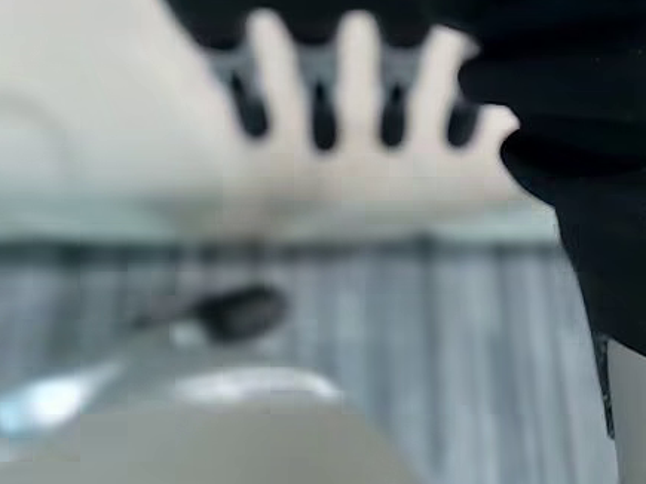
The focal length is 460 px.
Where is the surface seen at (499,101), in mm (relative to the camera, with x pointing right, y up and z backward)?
(31, 25, -79)

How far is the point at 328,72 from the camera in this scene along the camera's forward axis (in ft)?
0.547

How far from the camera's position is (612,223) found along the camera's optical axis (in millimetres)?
73

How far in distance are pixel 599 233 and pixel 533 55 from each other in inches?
1.43

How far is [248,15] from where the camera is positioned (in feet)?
0.412

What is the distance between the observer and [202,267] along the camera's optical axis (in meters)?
0.635

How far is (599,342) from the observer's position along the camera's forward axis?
101 mm

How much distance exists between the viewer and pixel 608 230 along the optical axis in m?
0.077

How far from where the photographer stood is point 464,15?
74 mm

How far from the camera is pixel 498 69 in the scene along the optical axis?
0.074 metres

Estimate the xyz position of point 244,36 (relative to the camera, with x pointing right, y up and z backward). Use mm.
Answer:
(-23, 62, -142)

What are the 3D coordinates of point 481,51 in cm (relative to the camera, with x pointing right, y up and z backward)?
(2.8, 3.3, -7.8)

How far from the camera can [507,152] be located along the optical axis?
8.9 centimetres

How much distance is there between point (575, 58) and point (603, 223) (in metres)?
0.029
